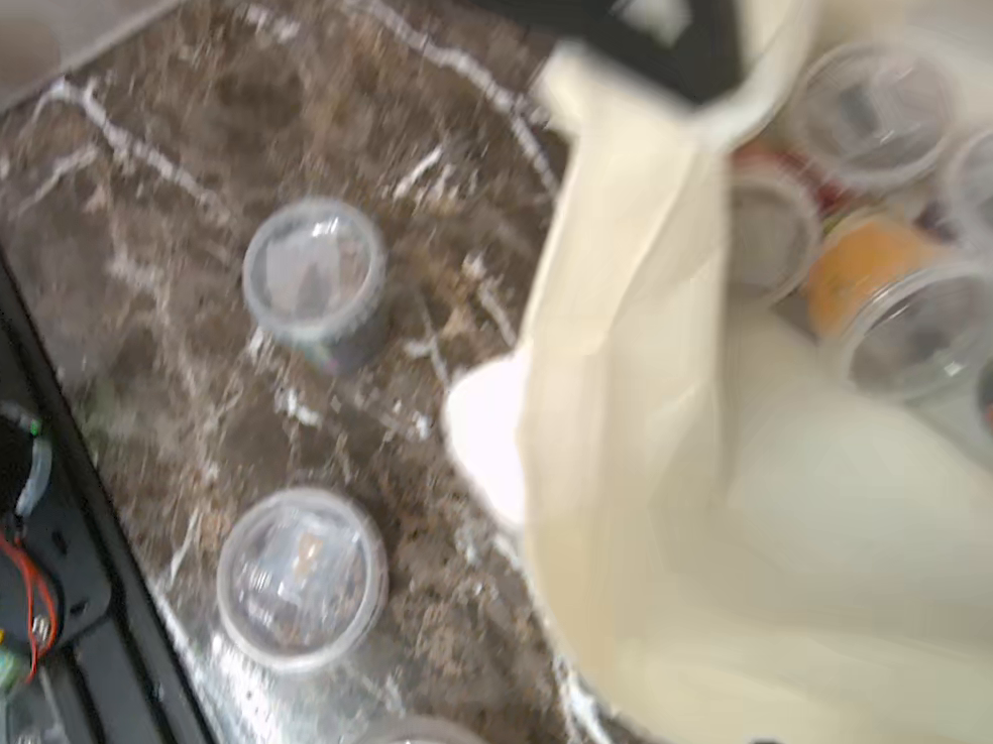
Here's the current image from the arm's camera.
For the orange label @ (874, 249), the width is 3 cm.
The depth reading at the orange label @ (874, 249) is 28 cm.
